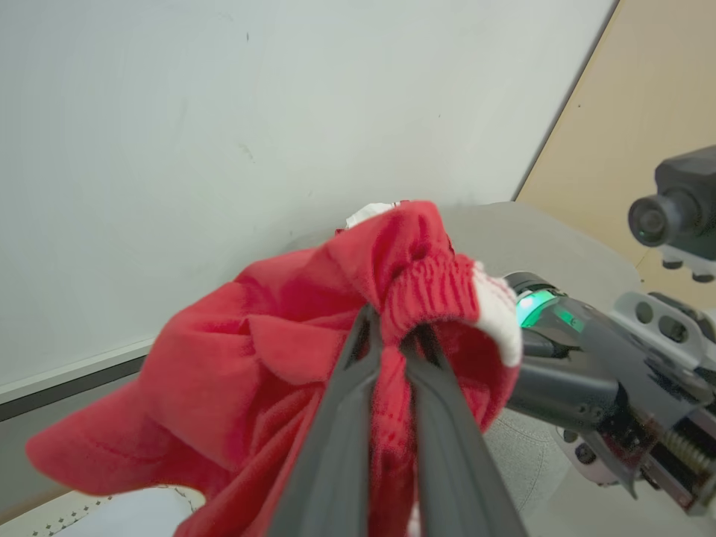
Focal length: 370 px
> How much extra distance from the camera does the surface at (276, 171) have compared with the surface at (112, 110)? Report lengths in meters. Return JSON.
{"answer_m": 0.222}
> Guess how far the surface at (71, 407) is from the lens. Report lengths in meters. Return JSON.
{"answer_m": 0.604}
> Looking at this photo, what's the depth of the surface at (134, 193)? Report lengths in meters. Return JSON.
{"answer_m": 0.538}
> I'd like the distance from the camera to the surface at (341, 176). Report lengths in meters. Return JSON.
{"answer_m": 0.815}
> When you look at this picture and think about how far things are from the camera, which would you say is nearer, the surface at (116, 98) or the surface at (470, 180)? Return JSON.
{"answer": "surface at (116, 98)"}
